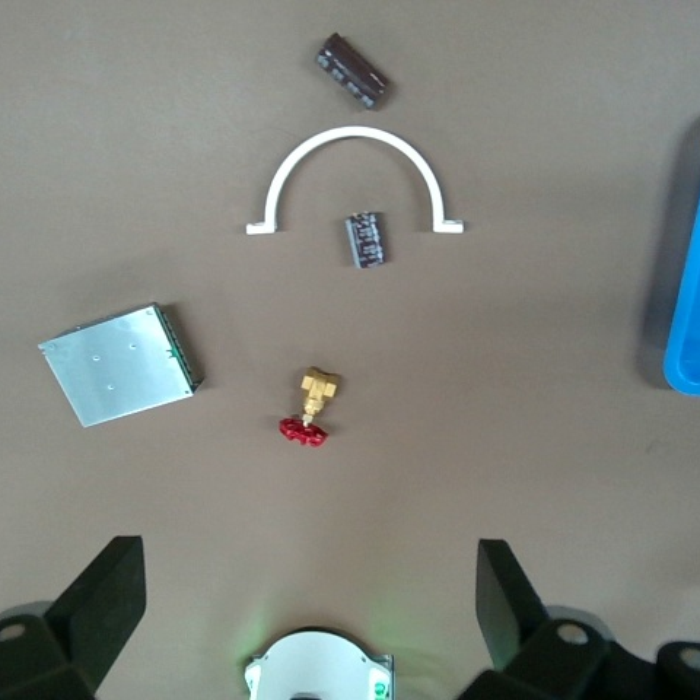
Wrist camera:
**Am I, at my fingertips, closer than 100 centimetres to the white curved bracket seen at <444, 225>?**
yes

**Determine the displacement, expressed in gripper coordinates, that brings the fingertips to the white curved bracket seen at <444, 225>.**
right 9.8 centimetres, up 15.0 centimetres, forward 36.1 centimetres

